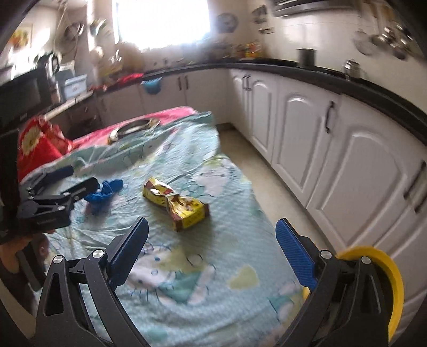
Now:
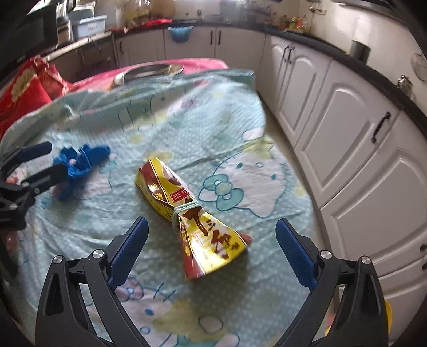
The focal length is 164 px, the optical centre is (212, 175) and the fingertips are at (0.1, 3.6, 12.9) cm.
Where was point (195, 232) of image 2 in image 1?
[177, 206]
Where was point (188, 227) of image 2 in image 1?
[174, 205]
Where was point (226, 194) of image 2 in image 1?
[195, 190]
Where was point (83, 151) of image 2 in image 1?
[106, 183]
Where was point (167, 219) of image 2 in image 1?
[163, 206]
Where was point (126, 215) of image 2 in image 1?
[139, 212]
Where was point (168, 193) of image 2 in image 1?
[162, 192]
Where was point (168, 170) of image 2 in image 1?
[160, 183]
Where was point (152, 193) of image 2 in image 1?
[153, 192]
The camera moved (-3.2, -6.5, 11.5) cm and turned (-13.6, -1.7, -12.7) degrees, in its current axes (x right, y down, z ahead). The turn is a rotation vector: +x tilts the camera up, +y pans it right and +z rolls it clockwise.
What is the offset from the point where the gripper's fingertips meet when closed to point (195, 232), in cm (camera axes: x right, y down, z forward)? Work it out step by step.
In image 1: (177, 206)
Lens distortion: small
With the camera's turn undone = (177, 206) rotated by (13.6, 1.7, 12.7) degrees = (181, 159)
Disparity in y = 159 - 232 = -73 px
Pixels from centre = 159 - 175 = -16 px
Depth = (focal length · move down - pixels from centre · move ahead) / disparity = (164 · (-6.5) - (-16) · 11.5) / (-73) = (-1066 - (-184)) / (-73) = -882 / (-73) = 12.1 cm
Right of the camera ≈ -1.3 cm
Down from the camera ≈ 4.4 cm
From the fingertips = (right, down, depth) - fingertips = (-1.3, 4.4, 12.1) - (0.1, 3.6, 12.9) = (-1.4, 0.8, -0.8) cm
Between the fingers? yes
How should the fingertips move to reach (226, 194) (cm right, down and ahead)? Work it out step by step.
In image 1: (195, 190)
Lens distortion: small
With the camera's turn undone = (195, 190) rotated by (13.6, 1.7, 12.7) degrees = (201, 148)
Disparity in y = 148 - 194 = -46 px
Pixels from centre = 148 - 175 = -27 px
Depth = (focal length · move down - pixels from centre · move ahead) / disparity = (164 · (-6.5) - (-27) · 11.5) / (-46) = (-1066 - (-310.5)) / (-46) = -755.5 / (-46) = 16.4 cm
Right of the camera = (x - centre x) · depth / focal length = (226 - 212) · 16.4 / 164 = 1.4 cm
Down from the camera = (y - centre y) · depth / focal length = (194 - 175) · 16.4 / 164 = 1.9 cm
From the fingertips = (right, down, depth) - fingertips = (1.4, 1.9, 16.4) - (0.1, 3.6, 12.9) = (1.3, -1.7, 3.5) cm
Between the fingers? no
